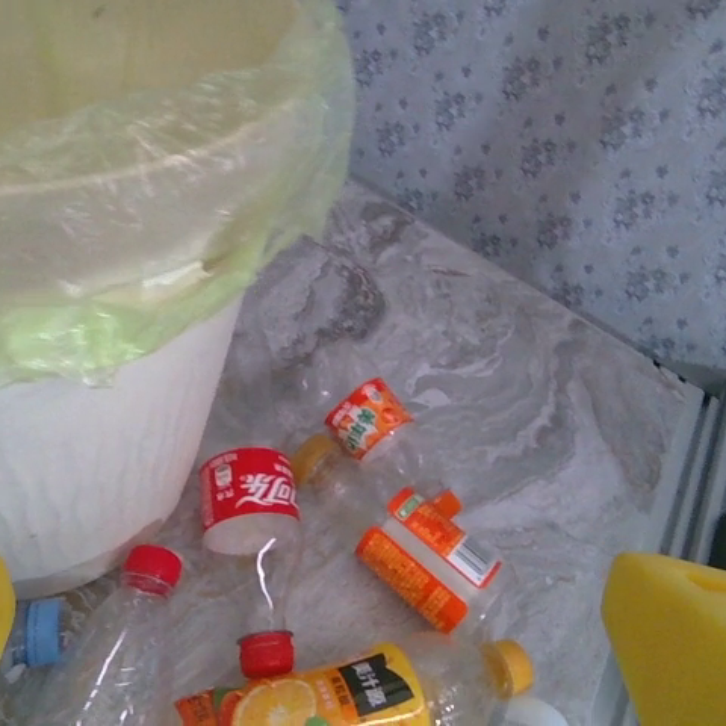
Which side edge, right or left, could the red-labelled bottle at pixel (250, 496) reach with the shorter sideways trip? Left.
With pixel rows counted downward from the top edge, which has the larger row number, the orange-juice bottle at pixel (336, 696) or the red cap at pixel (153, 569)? The orange-juice bottle.
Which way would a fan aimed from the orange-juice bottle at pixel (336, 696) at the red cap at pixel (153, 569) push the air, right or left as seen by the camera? Left.
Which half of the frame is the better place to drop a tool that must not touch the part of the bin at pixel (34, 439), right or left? Right.
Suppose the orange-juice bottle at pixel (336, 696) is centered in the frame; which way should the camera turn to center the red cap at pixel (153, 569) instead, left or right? Left.
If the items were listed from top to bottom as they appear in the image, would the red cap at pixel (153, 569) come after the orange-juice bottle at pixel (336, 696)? No.
